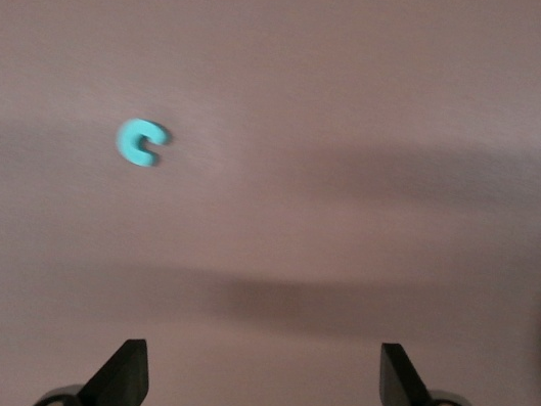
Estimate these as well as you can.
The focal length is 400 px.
Query: what is distance of the teal letter to the camera
(Unit: centimeters)
Result: 22.4 centimeters
Query: Is the teal letter further left than the gripper is?
Result: yes
Query: In the eye-in-hand camera, how far vertically is the teal letter from the gripper's approach line? (Unit: centimeters)
Result: 9.5 centimeters up
